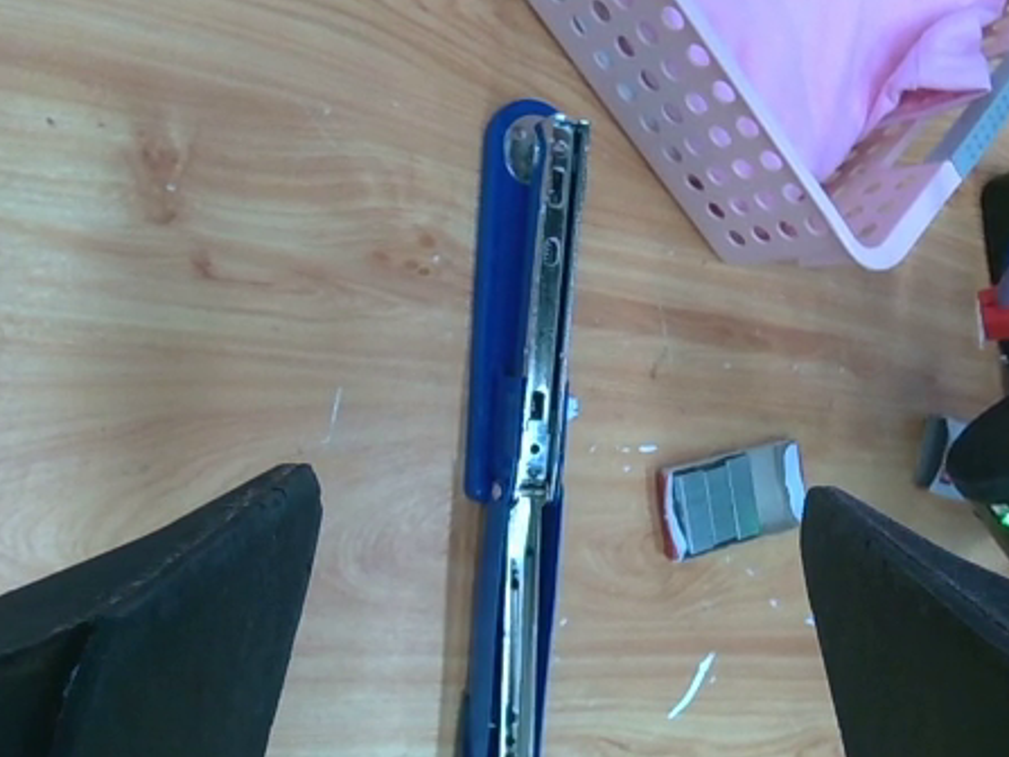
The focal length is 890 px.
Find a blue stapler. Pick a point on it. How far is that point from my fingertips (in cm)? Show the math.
Where the fingertips would meet: pixel (555, 499), depth ≈ 14.9 cm
Blue stapler: pixel (533, 166), depth ≈ 32.1 cm
Ahead = object depth - fingertip depth = 32.1 - 14.9 = 17.2 cm
Right of the fingertips ≈ -0.9 cm
Down from the fingertips ≈ -10.0 cm
Distance = sqrt(ahead^2 + right^2 + down^2) = sqrt(17.2^2 + (-0.9)^2 + (-10.0)^2) = 19.9 cm
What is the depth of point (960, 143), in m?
0.34
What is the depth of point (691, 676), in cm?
38.3
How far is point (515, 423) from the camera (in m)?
0.31
